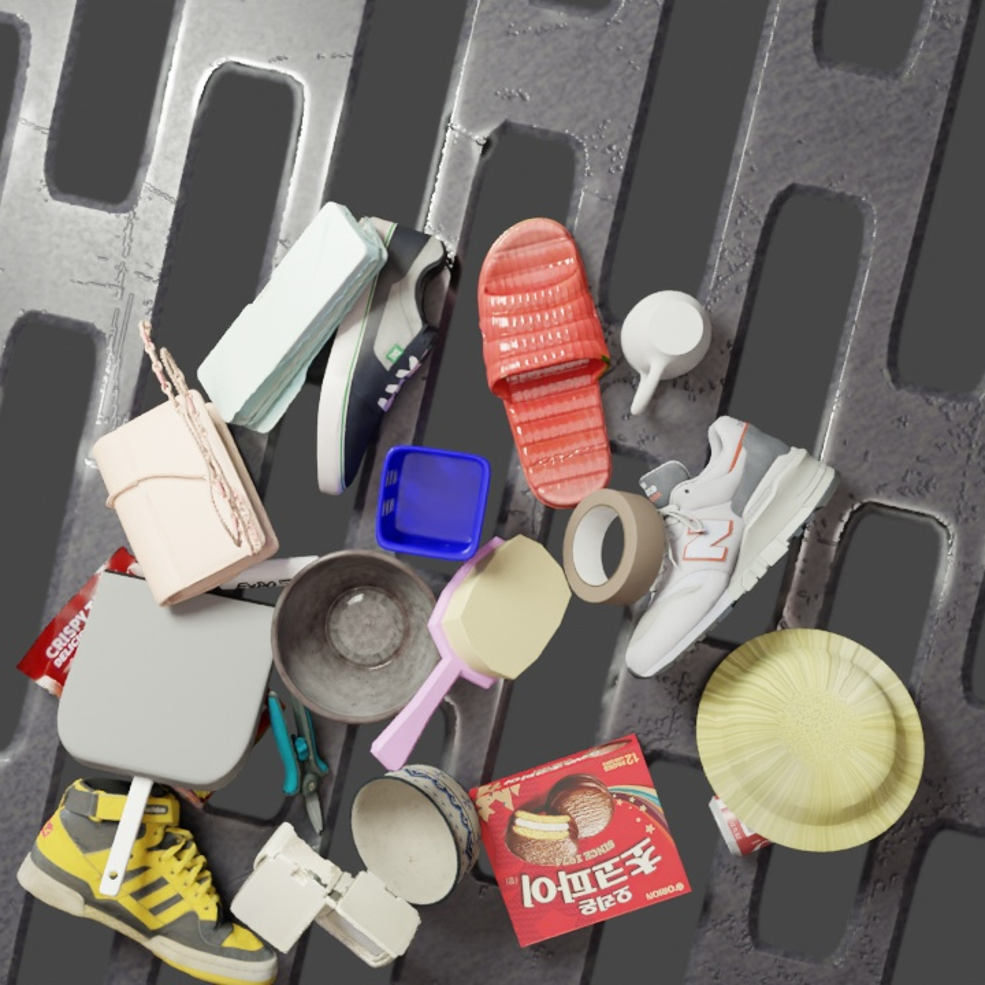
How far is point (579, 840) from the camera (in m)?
1.061
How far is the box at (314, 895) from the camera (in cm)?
101.7
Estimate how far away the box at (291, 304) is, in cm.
102.6
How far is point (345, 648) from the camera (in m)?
1.035
